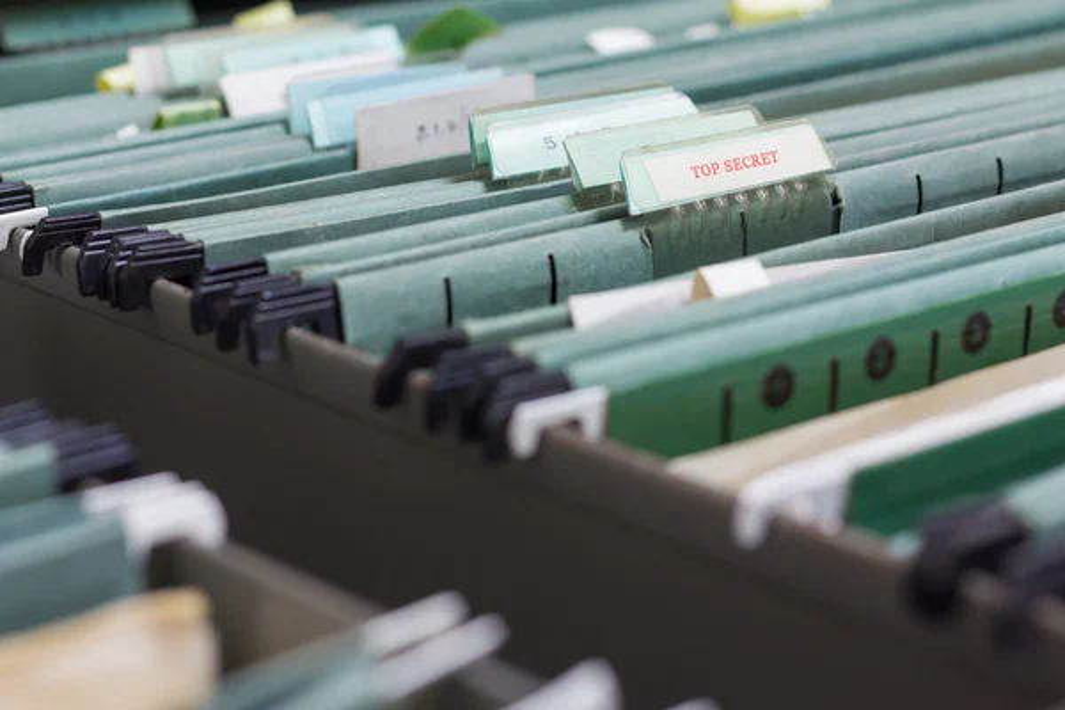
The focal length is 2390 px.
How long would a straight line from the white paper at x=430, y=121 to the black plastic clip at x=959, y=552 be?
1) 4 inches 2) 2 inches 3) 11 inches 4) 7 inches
3
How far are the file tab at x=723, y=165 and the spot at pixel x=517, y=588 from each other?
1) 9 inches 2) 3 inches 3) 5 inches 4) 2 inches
3
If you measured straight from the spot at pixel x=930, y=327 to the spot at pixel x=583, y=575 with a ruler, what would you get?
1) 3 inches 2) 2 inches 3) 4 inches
3
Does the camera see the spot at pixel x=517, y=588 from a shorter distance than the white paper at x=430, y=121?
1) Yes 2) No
1
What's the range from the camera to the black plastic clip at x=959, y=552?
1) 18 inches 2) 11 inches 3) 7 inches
1
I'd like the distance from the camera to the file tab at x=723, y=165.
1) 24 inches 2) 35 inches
1
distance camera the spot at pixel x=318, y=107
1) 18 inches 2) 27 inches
2
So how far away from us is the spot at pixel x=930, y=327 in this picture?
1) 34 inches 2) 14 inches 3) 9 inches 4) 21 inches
4
